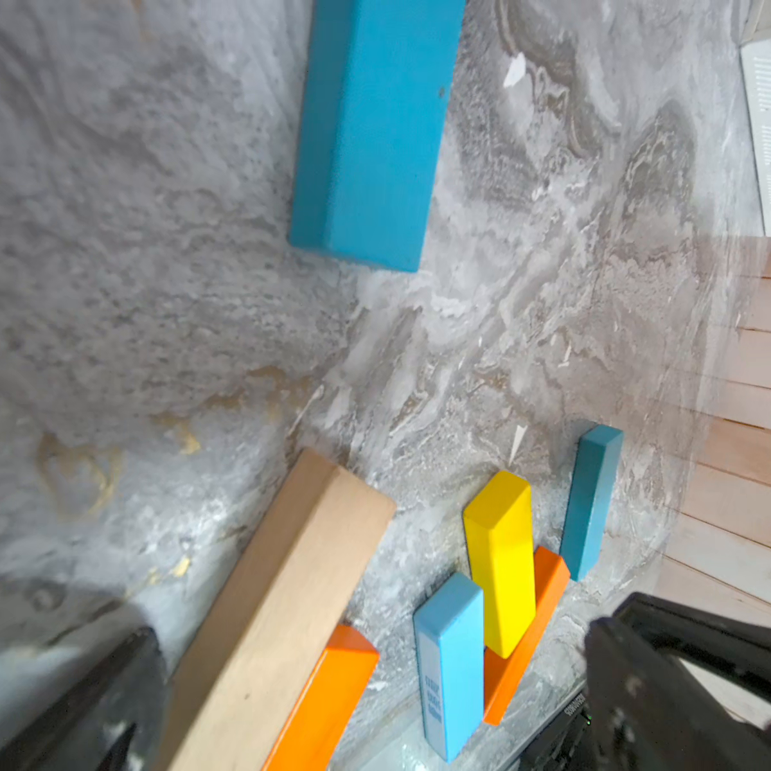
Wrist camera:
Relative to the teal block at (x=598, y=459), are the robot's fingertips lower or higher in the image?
lower
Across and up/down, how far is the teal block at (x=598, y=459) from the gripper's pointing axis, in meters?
right by 0.127 meters and down by 0.053 meters
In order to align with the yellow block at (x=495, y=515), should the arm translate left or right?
right
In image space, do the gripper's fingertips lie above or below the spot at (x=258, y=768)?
above
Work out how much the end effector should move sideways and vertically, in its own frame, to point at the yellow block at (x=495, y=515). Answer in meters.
right by 0.048 meters and down by 0.030 meters
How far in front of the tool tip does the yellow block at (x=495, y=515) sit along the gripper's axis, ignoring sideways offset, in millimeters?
71 millimeters
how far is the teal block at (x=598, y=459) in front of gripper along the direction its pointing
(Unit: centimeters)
14.0 centimeters
